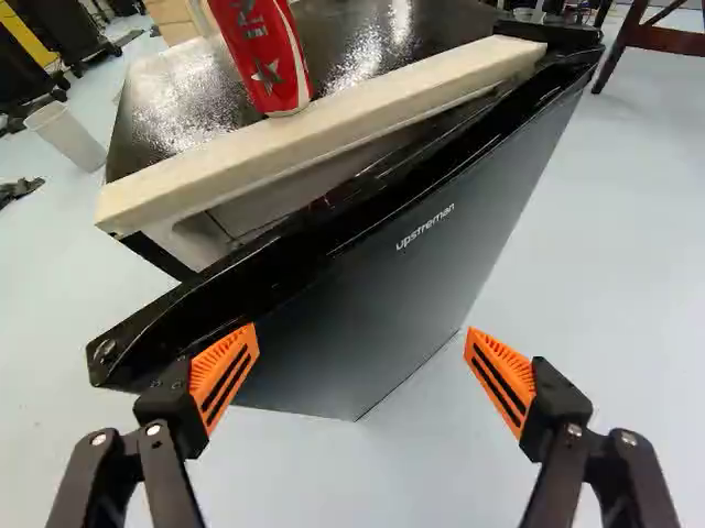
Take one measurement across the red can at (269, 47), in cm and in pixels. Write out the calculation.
Physical span: about 5.3 cm
Edge pixels: (234, 63), (296, 36)
Apparent span = sqrt((296 - 234)^2 + (63 - 36)^2) = 68 px
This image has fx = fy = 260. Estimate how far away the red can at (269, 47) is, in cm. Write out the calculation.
Distance from the camera = focal length * physical span / apparent span = 260 * 5.3 / 68 = 20.3 cm
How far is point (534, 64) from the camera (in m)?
0.252
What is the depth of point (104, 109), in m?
2.388
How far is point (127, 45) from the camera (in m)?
3.447
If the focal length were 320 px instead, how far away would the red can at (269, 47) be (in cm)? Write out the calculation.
Distance from the camera = focal length * physical span / apparent span = 320 * 5.3 / 68 = 24.9 cm
